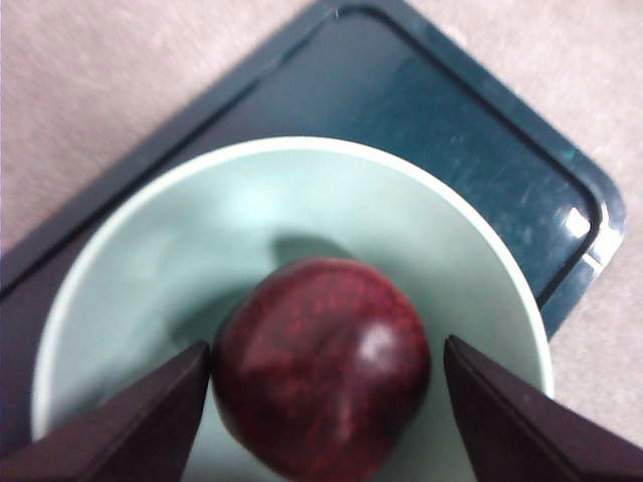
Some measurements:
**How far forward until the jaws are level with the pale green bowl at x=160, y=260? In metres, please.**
0.018 m

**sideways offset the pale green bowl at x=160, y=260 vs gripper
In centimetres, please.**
5.0 cm left

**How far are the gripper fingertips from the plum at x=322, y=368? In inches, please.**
1.0 in

